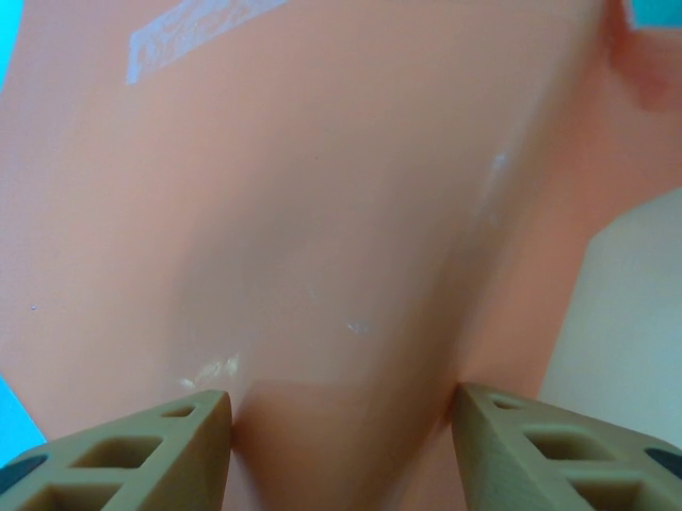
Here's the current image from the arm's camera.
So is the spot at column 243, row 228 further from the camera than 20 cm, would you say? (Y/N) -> N
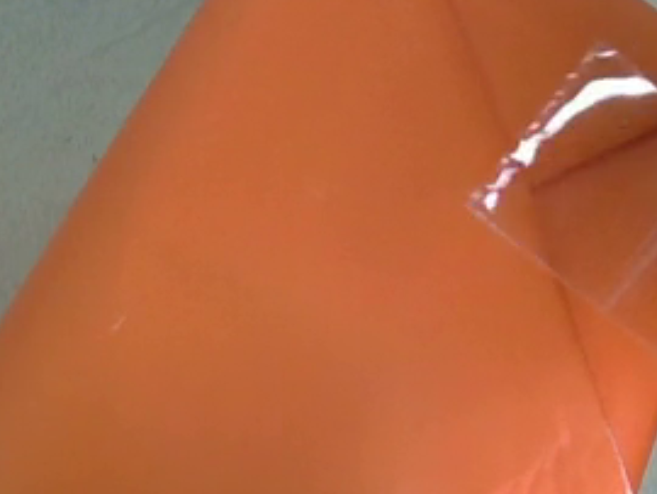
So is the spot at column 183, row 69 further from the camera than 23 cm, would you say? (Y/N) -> N
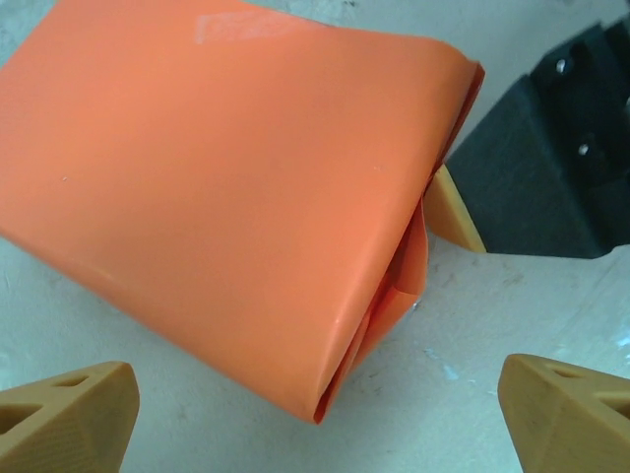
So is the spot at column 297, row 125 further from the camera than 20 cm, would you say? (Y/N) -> N
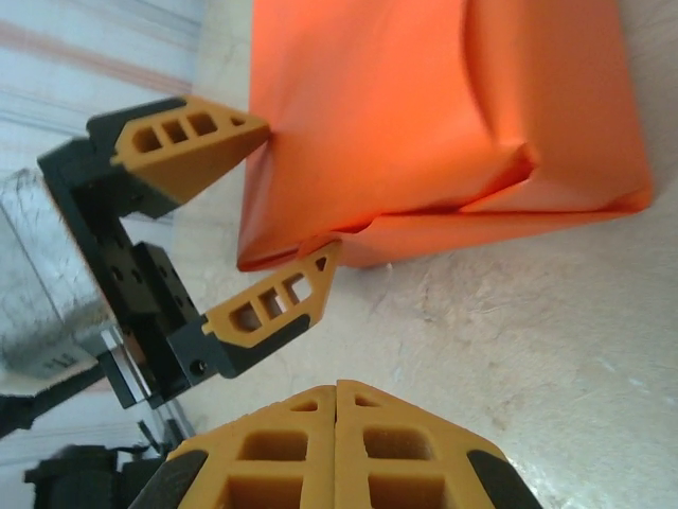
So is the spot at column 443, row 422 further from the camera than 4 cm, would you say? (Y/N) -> Y
